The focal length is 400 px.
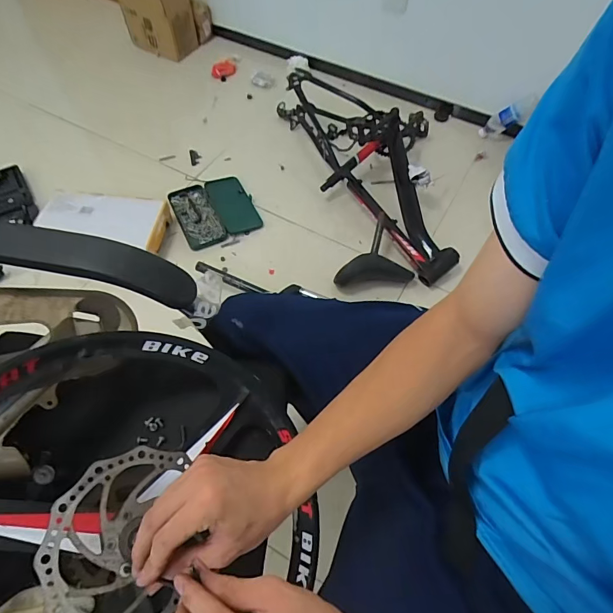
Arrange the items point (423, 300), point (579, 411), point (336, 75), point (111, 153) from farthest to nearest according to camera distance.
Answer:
1. point (336, 75)
2. point (111, 153)
3. point (423, 300)
4. point (579, 411)

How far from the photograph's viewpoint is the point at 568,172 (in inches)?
9.35

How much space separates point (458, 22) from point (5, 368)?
143.9 cm

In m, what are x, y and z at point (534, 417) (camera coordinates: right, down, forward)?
(0.185, 0.090, 0.327)

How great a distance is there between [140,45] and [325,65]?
790 millimetres

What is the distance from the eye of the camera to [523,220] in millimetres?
279

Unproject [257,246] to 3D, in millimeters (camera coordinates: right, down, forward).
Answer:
(-151, -184, 1250)

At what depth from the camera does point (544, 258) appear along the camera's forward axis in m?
0.28

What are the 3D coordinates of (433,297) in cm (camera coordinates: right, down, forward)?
(36.2, -2.5, 115.0)

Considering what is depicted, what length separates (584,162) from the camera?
8.85 inches

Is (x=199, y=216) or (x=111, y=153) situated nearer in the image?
(x=199, y=216)

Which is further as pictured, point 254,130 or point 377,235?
point 254,130

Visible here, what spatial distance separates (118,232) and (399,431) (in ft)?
3.80

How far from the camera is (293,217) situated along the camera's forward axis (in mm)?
1326

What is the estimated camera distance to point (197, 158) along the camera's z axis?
1413mm

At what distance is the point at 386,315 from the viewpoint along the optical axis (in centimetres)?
57.1

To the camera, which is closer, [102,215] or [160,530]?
[160,530]

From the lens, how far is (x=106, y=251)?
405mm

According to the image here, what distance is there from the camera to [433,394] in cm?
37.2

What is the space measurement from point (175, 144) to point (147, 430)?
4.505 feet

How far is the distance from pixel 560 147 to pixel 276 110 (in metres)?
1.49

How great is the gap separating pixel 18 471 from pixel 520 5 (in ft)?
5.26

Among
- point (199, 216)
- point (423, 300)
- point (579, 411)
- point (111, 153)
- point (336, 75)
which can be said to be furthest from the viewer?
point (336, 75)
